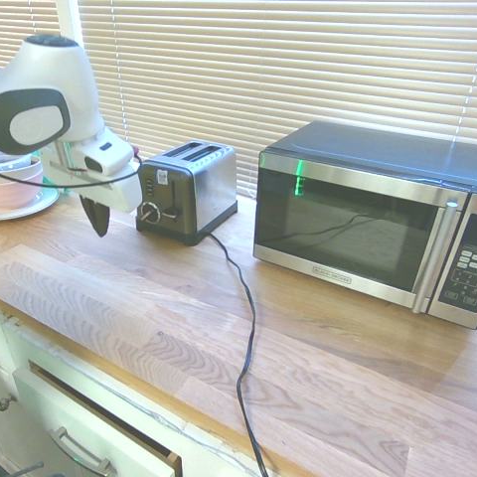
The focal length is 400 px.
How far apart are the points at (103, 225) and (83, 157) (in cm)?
17.1
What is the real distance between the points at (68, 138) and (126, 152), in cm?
8.4
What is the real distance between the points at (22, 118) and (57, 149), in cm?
10.9
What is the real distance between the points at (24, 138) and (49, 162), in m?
0.184
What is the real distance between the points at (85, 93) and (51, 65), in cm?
5.7
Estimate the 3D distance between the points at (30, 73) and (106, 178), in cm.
17.0
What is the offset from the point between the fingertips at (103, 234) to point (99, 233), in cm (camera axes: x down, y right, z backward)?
-0.2, -0.3, 1.7
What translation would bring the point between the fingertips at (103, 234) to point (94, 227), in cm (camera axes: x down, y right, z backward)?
-1.3, -1.1, 2.0
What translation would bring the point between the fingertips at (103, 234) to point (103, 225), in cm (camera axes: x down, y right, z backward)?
-1.6, 0.8, 2.8
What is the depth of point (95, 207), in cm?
69.0
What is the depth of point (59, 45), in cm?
49.8
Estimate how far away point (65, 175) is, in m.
0.669
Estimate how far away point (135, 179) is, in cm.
62.3
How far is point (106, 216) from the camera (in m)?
0.719
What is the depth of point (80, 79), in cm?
53.1
